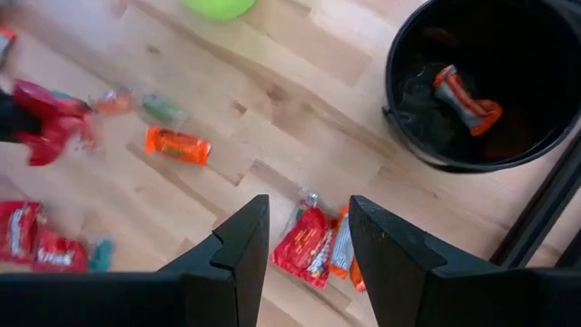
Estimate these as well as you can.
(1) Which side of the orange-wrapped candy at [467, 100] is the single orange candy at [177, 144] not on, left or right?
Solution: right
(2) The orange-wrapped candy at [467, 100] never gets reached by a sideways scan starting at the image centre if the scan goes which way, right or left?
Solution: left
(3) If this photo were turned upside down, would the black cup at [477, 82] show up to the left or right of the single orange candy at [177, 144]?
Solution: left
